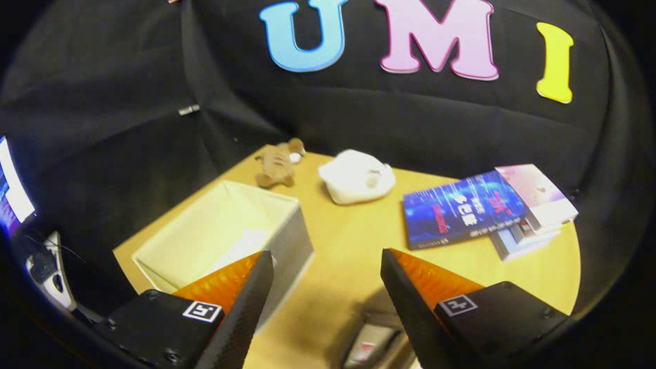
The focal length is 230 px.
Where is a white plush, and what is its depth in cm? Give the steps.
Pixel: (359, 178)
Edge pixels: (329, 192), (381, 163)
Size in pixels = √((381 - 329)² + (192 - 163)²) = 60 px
Real size ≈ 15.1 cm
Distance = focal length · real size / size in pixels = 230 · 15.1 / 60 = 57.9 cm
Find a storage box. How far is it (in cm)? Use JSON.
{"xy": [241, 220], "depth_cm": 48.7}
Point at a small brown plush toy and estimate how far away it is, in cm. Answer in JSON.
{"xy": [278, 171], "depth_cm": 68.5}
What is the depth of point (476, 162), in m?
0.647
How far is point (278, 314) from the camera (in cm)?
31.5
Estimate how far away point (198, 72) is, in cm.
94.4
